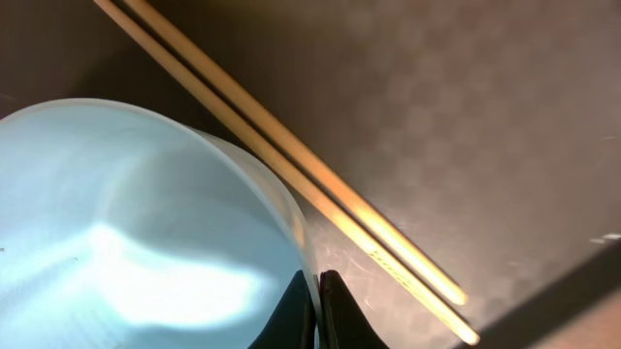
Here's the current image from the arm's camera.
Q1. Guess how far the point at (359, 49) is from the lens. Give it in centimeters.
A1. 14.4cm.

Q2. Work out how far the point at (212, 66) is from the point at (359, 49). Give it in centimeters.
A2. 6.6cm.

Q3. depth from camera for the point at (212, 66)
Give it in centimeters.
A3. 13.8cm.

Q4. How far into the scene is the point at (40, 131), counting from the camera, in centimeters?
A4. 10.0cm.

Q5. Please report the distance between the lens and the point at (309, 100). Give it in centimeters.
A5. 14.6cm.

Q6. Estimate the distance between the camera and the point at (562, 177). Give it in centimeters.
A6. 15.9cm.

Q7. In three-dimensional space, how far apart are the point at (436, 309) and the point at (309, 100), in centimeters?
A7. 12.4cm.

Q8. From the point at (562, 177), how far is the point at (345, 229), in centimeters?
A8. 11.4cm.

